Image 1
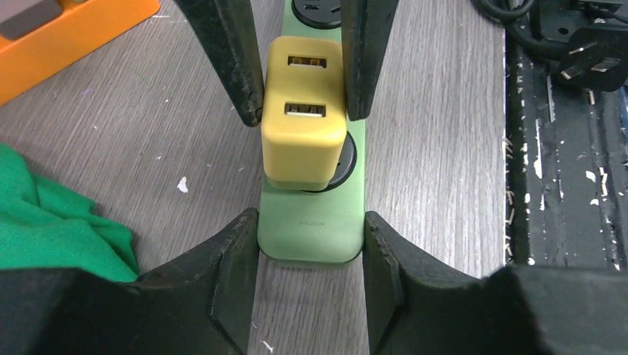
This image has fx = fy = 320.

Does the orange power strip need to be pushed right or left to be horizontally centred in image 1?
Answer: right
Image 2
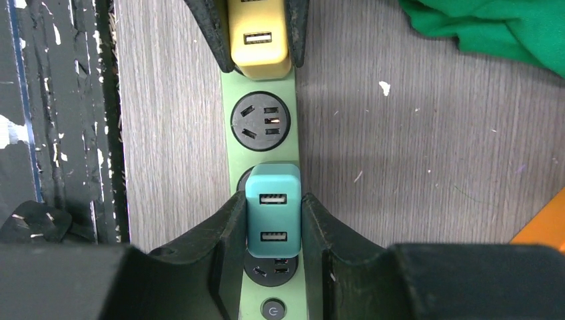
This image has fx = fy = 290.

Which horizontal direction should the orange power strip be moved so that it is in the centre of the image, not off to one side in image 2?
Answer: left
